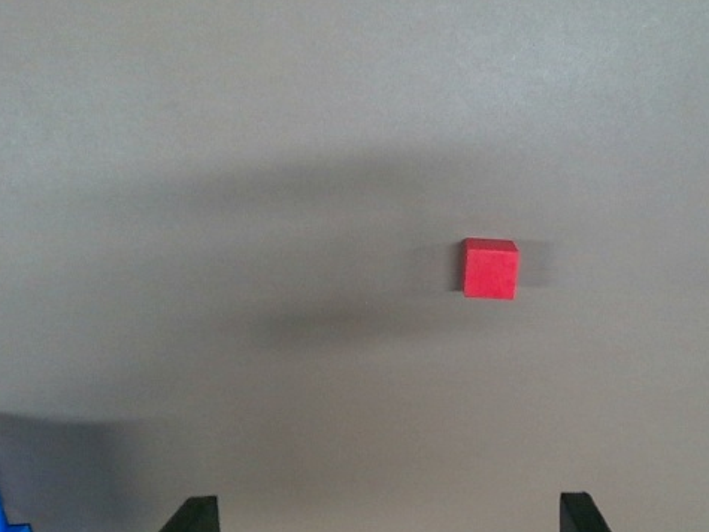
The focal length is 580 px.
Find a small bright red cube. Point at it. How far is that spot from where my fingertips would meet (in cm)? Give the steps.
Where the fingertips would meet: at (390, 503), depth ≈ 16.4 cm
Small bright red cube: at (490, 278), depth ≈ 39.9 cm
Forward = object depth − fingertip depth = 39.9 − 16.4 = 23.5 cm
Right of the fingertips ≈ 5.3 cm
Down from the fingertips ≈ -6.9 cm
Distance = √(forward² + right² + down²) = √(23.5² + 5.3² + (-6.9)²) = 25.1 cm
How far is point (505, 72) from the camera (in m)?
0.392
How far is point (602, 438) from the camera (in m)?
0.473
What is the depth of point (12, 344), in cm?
45.5
